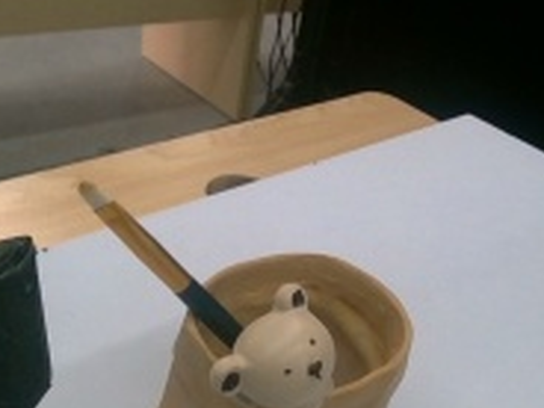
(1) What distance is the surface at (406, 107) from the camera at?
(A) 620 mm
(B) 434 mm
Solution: A
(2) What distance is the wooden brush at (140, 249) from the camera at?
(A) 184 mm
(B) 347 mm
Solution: A
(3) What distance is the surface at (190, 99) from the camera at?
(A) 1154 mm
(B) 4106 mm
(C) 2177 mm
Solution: C
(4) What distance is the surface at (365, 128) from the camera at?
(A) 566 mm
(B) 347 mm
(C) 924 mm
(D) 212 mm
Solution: A
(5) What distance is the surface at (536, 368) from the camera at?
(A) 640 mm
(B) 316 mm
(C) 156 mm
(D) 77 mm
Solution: B
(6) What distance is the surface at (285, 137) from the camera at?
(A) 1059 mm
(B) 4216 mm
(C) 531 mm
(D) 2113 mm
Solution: C
